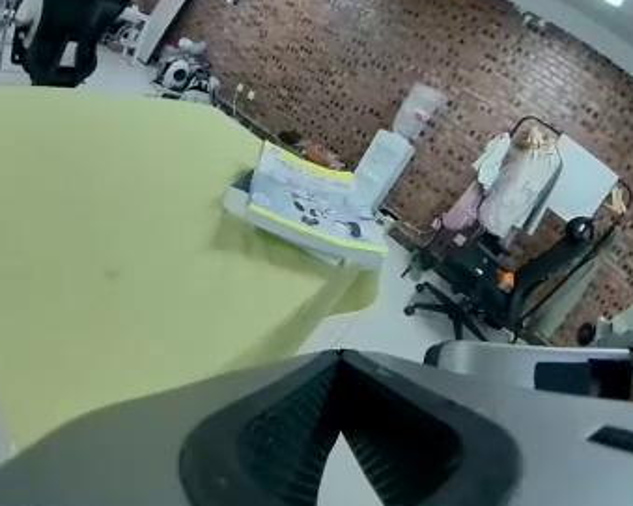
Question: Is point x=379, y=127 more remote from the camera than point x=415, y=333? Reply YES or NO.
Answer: YES

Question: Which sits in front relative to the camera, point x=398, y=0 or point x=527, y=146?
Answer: Point x=527, y=146

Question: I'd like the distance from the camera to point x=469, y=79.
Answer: About 2.0 meters

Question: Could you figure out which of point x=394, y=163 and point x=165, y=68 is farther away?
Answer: Point x=165, y=68

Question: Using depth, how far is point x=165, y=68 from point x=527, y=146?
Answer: About 4.0 meters

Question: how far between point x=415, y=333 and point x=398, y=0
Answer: About 3.0 meters

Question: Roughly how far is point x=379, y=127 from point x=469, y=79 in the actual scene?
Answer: About 0.9 meters

